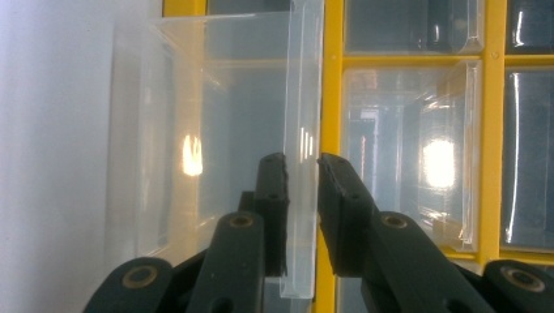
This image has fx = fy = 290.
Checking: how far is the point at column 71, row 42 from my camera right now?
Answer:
Approximately 0.121 m.
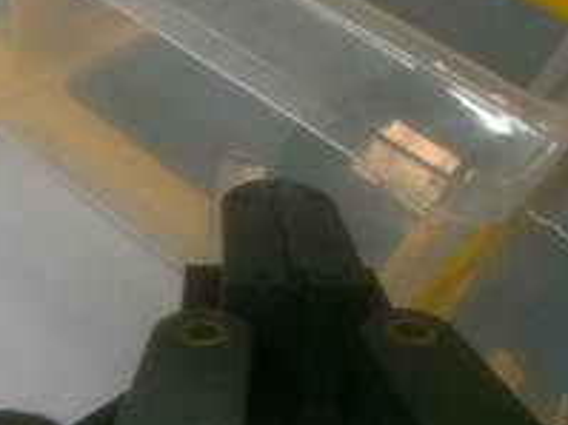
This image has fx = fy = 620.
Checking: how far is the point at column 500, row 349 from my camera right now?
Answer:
Approximately 0.170 m.
